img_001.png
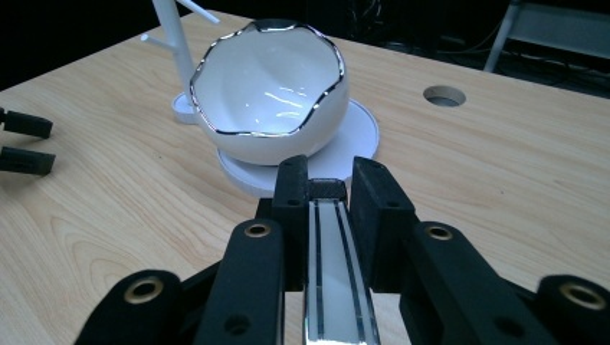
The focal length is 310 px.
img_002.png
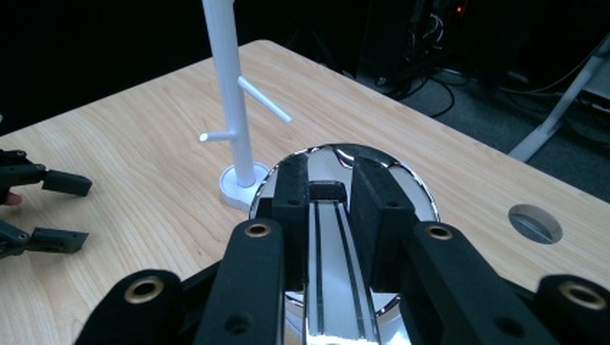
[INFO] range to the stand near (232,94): 26.0 cm
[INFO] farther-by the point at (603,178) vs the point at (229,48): 101.6 cm
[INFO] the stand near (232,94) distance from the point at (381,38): 139.7 cm
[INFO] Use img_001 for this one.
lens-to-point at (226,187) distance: 29.6 cm
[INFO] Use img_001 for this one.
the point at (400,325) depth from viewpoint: 20.0 cm
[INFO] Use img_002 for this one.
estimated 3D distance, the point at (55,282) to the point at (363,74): 161.6 cm
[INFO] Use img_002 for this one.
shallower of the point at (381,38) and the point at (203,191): the point at (203,191)
